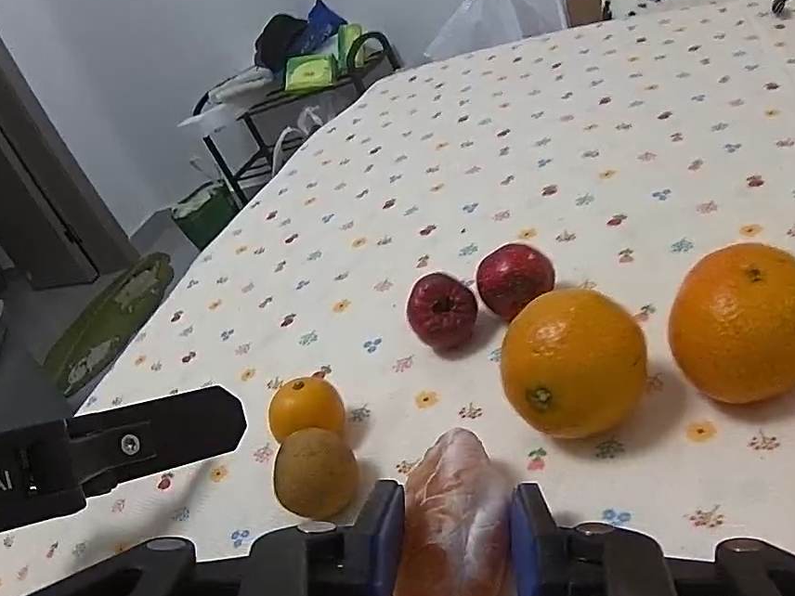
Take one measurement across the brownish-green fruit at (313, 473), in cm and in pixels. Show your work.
True size ≈ 2.5 cm
Edges: (274, 460), (356, 487)
Size in pixels = √((356 - 274)² + (487 - 460)²) = 86 px
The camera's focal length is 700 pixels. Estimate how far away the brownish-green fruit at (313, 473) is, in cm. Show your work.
Depth = focal length × true size / size in pixels = 700 × 2.5 / 86 = 20.3 cm
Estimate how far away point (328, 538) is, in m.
0.102
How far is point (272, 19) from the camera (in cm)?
175.6
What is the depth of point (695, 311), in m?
0.166
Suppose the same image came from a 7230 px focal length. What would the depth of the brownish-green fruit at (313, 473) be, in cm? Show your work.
Depth = focal length × true size / size in pixels = 7230 × 2.5 / 86 = 210.2 cm
